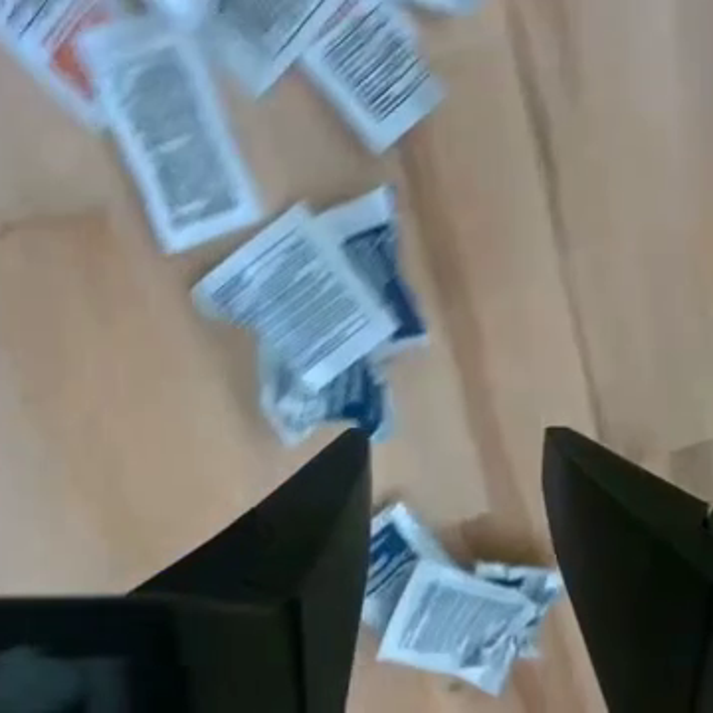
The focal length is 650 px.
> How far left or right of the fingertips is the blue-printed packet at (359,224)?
Left 27 mm
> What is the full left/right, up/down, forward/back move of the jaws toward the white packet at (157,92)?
Left 84 mm, up 62 mm, forward 103 mm
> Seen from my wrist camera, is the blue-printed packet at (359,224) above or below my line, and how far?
Up 23 mm
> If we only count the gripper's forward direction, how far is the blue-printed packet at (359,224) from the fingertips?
~109 mm
